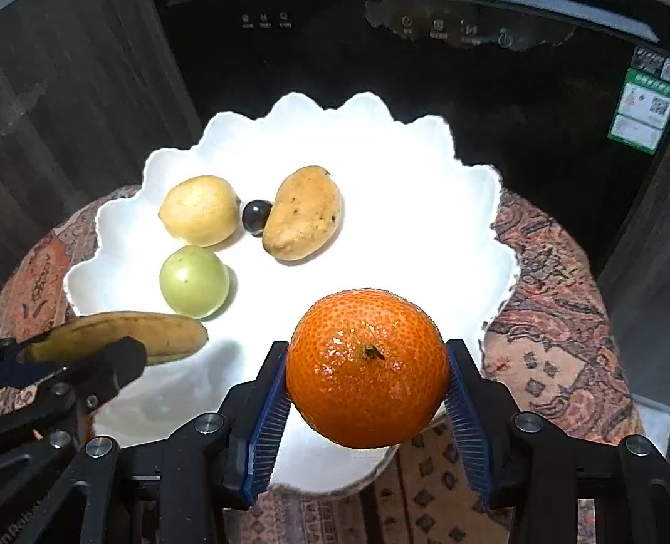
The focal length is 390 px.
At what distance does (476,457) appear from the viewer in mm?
73

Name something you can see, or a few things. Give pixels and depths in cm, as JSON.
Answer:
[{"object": "orange", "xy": [366, 368], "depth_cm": 9.2}, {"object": "brownish banana", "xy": [123, 332], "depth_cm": 15.2}]

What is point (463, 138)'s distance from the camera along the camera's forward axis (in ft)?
1.104

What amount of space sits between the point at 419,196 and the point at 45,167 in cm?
48.4

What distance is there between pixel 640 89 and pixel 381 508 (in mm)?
326

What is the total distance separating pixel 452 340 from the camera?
112 millimetres

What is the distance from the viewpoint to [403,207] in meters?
0.262

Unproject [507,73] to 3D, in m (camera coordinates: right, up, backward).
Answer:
(0.135, 0.157, -0.256)

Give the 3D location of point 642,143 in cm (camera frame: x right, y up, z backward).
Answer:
(24.3, 10.0, -22.3)

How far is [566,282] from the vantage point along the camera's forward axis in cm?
22.9

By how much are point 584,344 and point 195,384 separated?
0.246 m

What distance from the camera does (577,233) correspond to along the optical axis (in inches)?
13.41

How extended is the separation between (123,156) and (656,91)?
25.47 inches

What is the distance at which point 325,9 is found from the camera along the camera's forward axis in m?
0.295

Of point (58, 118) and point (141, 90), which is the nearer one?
point (58, 118)

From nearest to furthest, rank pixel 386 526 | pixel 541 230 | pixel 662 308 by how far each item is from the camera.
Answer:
pixel 386 526 → pixel 541 230 → pixel 662 308

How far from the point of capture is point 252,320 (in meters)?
0.256
